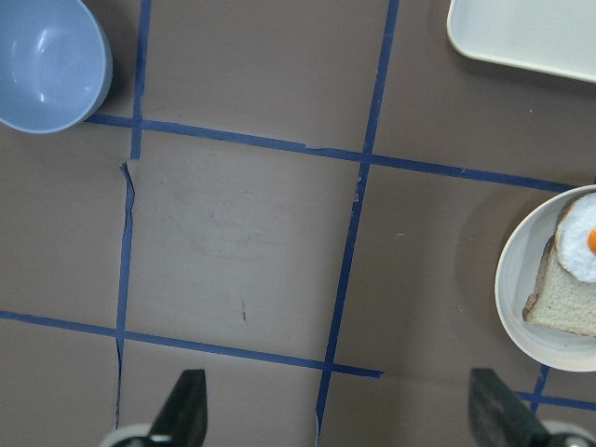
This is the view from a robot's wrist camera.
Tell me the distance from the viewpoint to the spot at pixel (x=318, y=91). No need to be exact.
That's 17 inches.
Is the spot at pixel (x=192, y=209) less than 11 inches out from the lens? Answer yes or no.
No
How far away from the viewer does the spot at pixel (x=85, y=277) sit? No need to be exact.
The spot at pixel (x=85, y=277) sits about 19 inches away.
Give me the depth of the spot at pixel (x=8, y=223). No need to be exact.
It's roughly 19 inches from the lens.
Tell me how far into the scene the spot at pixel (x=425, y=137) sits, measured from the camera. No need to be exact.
Around 18 inches.
